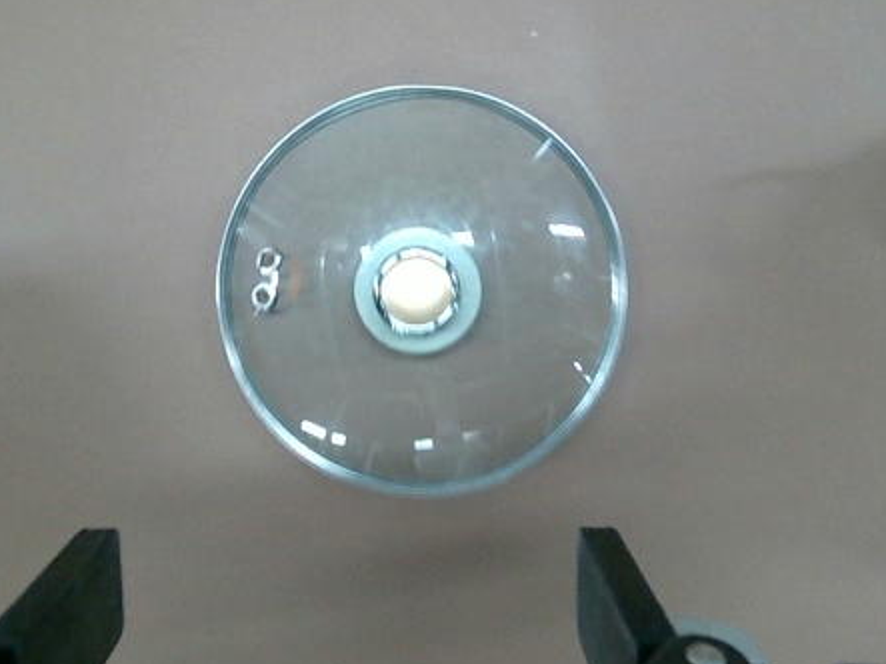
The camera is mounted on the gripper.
[request] What planar move lines the claw up with the lid near (423, 265), no forward motion (meters)?
[reply] right by 0.023 m; up by 0.031 m
[request] Need depth of the lid near (423, 265) from the camera. Use meters.
[reply] 0.441 m
